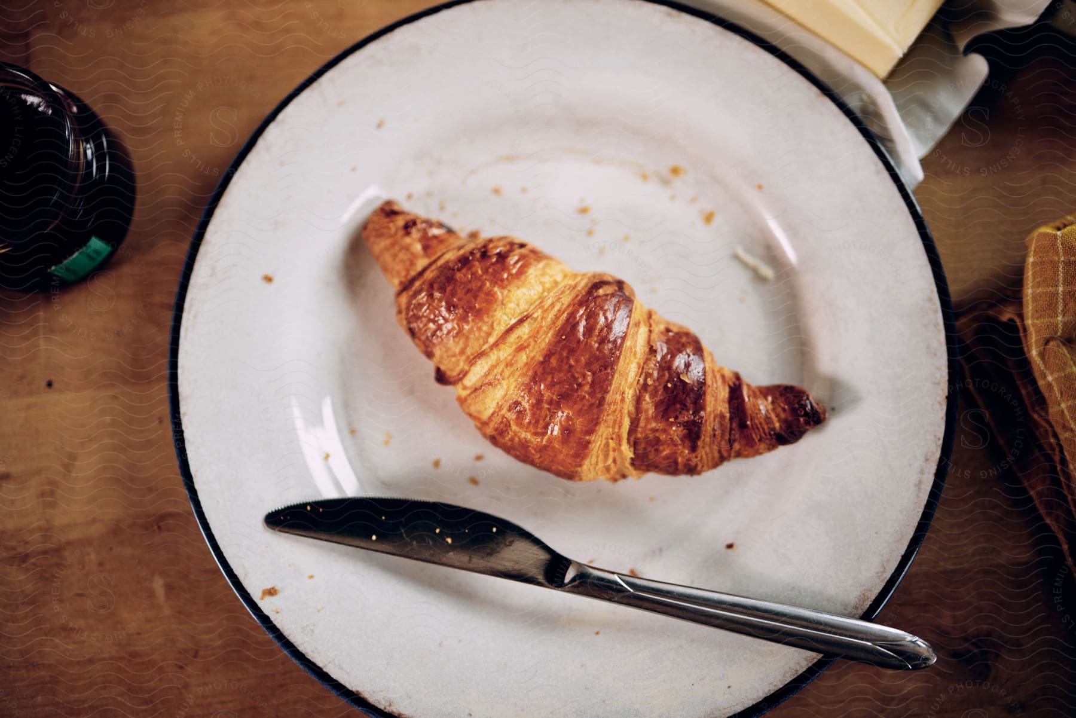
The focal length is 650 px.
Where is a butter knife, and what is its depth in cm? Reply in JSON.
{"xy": [582, 578], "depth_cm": 20.0}
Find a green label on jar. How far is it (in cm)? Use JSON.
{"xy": [83, 260], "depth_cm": 22.0}
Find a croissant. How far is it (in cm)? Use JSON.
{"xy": [572, 360], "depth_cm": 18.7}
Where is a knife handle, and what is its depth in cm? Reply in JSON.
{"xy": [758, 619], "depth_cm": 19.3}
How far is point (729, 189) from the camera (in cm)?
23.1
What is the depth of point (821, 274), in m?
0.221
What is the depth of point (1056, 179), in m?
0.231
